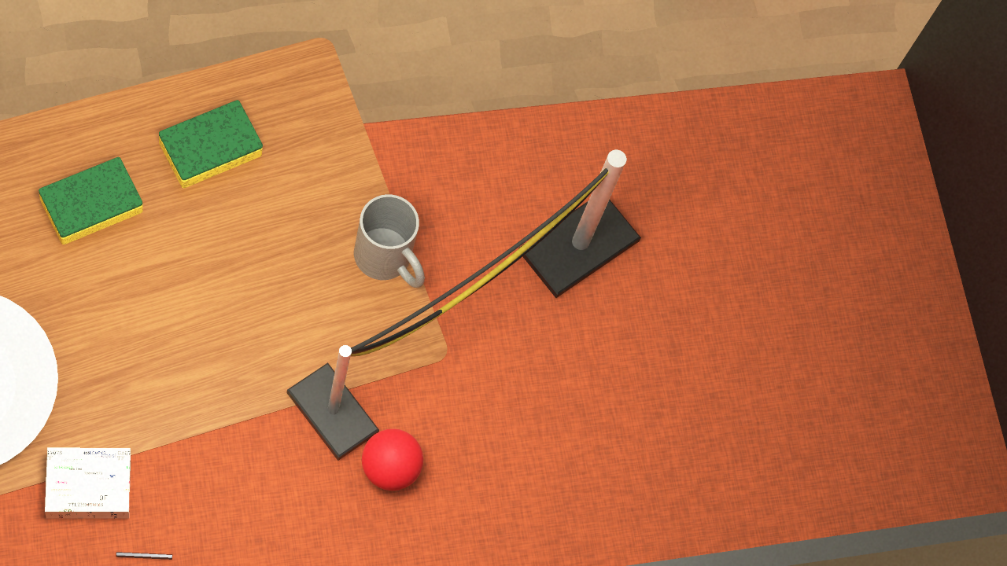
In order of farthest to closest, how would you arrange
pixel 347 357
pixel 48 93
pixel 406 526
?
pixel 48 93
pixel 406 526
pixel 347 357

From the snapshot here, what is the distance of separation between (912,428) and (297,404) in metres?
0.701

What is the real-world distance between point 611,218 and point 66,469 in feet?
2.235

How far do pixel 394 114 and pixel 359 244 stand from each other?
1.003m

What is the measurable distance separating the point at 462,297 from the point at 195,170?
0.352m

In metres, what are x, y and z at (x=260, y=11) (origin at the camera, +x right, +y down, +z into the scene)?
(-0.380, -0.426, 3.473)

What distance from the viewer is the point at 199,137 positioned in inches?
98.87

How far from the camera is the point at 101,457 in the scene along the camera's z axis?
235.8cm

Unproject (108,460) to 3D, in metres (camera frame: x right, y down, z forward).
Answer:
(-0.419, 0.189, 2.357)

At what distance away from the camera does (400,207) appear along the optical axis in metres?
2.463

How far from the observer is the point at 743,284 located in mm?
2569

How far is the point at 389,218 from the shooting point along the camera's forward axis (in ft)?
8.206

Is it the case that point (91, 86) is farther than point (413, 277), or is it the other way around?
point (91, 86)

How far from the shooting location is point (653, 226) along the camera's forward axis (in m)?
2.581

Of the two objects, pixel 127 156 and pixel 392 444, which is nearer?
pixel 392 444

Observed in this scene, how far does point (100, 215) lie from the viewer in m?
2.462

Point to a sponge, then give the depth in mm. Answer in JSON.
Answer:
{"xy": [90, 200], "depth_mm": 2466}

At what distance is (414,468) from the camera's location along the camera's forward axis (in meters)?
2.376
